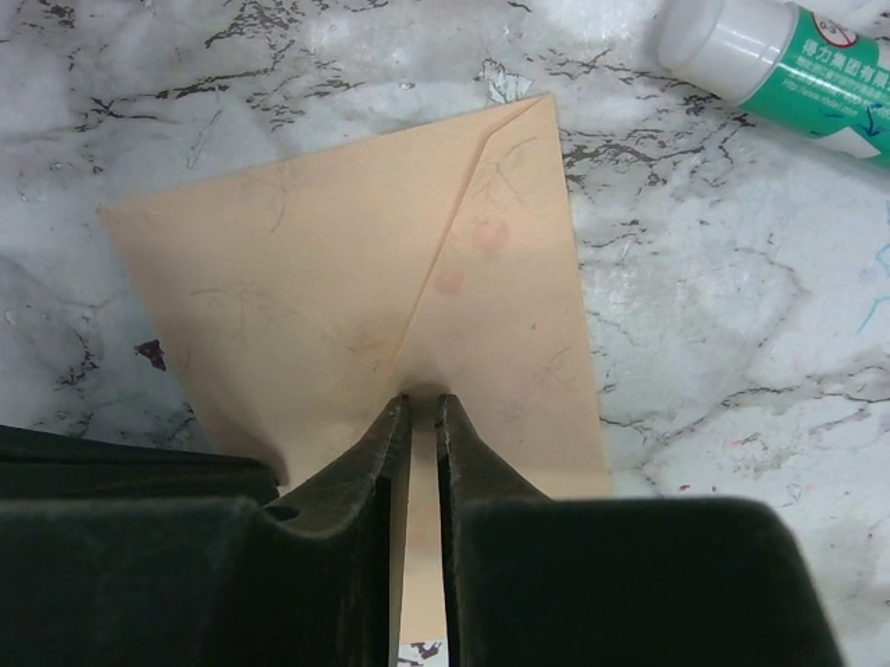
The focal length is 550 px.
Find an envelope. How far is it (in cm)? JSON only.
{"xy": [320, 285], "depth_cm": 13.9}
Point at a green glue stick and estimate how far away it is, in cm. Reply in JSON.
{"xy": [780, 61], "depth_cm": 10.0}
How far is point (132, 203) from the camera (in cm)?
13.4
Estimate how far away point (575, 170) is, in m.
0.127
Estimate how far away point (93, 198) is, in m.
0.134
